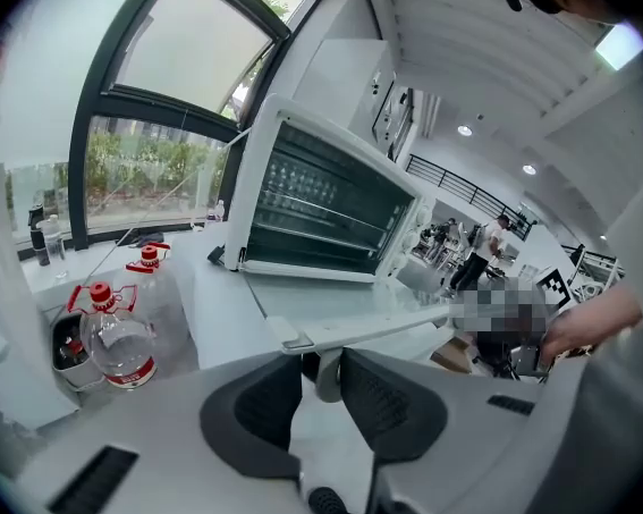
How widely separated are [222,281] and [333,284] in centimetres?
22.9

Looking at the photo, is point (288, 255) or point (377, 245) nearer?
point (288, 255)

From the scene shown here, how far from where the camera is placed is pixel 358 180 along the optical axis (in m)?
0.306

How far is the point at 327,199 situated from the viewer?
0.303 metres

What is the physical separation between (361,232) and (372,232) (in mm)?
36

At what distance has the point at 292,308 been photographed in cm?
24.9

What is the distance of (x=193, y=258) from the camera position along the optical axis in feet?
0.893

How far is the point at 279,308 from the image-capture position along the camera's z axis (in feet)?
0.805

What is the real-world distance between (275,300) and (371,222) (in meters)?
0.265

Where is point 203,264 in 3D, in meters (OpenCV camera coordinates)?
(-0.202, 0.012, 0.261)

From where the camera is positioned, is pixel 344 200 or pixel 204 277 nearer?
pixel 204 277

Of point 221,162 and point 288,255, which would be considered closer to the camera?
point 288,255

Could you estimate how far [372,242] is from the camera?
415 millimetres

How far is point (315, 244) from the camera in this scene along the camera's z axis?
1.148 ft

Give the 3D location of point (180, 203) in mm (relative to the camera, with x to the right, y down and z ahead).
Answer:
(-969, -377, 970)

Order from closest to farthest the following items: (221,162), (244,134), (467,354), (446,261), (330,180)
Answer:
1. (330,180)
2. (244,134)
3. (221,162)
4. (467,354)
5. (446,261)

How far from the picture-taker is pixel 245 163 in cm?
18.9

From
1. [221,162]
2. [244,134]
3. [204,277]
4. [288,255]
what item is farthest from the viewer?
[221,162]

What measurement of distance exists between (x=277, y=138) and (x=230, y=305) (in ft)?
0.783

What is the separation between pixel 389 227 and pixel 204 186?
4.099 feet

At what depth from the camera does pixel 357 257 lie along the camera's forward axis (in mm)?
422

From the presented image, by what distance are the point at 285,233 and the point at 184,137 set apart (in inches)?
42.32

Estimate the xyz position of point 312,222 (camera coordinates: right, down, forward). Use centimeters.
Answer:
(-1.7, -6.4, 31.7)
